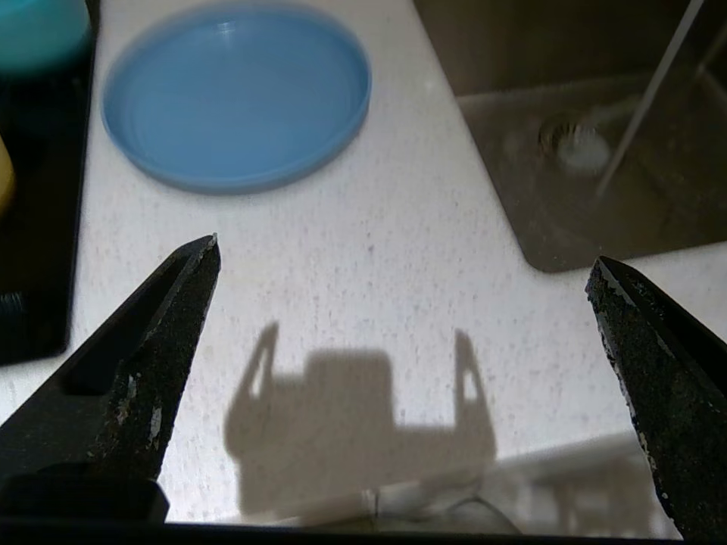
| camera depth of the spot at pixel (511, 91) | 72 centimeters. |
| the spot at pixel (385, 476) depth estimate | 26 centimeters. |
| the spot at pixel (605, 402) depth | 28 centimeters. |
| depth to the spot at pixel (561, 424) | 27 centimeters. |
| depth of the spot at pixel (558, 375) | 28 centimeters. |
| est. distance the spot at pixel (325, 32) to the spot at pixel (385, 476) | 34 centimeters. |
